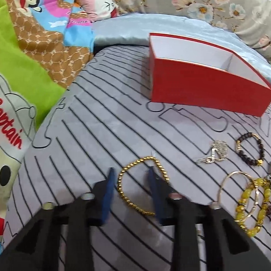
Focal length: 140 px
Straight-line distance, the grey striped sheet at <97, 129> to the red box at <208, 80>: 14.9 cm.
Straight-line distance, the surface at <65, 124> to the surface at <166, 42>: 27.3 cm.
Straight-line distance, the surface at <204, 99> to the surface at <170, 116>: 6.0 cm.
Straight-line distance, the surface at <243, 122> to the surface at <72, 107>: 26.5 cm.
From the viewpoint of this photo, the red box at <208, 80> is 14.3 cm away.
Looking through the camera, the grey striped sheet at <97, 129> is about 15.2 cm away.
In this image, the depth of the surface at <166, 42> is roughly 25.1 cm.
